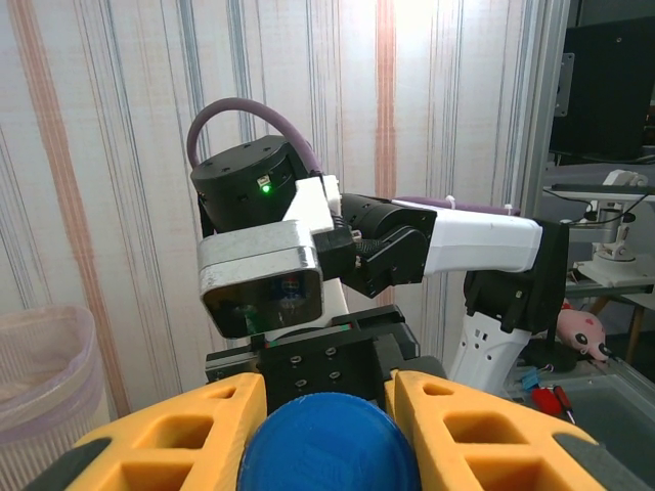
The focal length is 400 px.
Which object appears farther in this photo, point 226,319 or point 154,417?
point 226,319

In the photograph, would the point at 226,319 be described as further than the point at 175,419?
Yes

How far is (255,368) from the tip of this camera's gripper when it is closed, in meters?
0.094

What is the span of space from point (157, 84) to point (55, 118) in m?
0.165

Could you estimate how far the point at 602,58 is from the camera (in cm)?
69.5

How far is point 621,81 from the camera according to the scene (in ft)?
2.285

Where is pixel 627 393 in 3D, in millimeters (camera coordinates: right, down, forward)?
(602, 297, 781)

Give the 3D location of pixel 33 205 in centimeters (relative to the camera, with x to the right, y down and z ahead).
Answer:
(-47.2, -6.2, 64.2)

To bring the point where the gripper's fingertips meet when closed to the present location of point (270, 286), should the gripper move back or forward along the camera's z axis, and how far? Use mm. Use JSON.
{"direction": "forward", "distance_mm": 46}

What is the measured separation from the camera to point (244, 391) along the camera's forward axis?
0.080 m

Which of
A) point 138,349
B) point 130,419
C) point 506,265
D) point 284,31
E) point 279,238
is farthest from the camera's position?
point 138,349

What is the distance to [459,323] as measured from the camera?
31.18 inches

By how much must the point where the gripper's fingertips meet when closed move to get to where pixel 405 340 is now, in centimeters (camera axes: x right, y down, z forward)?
(3.5, 0.8, 8.0)

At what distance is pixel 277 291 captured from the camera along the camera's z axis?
14.3cm

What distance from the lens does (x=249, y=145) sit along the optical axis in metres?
0.250

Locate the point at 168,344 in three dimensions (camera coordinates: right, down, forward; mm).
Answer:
(-291, 190, 745)

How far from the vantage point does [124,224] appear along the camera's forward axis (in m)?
0.667

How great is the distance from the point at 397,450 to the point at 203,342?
0.735 meters

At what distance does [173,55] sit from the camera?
59.3cm

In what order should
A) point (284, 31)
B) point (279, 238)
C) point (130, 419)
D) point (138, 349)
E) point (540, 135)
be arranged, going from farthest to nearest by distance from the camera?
1. point (138, 349)
2. point (540, 135)
3. point (284, 31)
4. point (279, 238)
5. point (130, 419)

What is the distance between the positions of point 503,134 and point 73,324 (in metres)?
0.746

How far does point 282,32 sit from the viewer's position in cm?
59.7

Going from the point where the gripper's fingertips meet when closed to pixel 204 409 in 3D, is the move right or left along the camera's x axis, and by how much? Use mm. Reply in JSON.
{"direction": "left", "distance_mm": 23}

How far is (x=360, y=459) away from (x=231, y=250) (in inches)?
3.44

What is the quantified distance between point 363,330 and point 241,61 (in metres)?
0.546

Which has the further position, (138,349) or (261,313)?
(138,349)
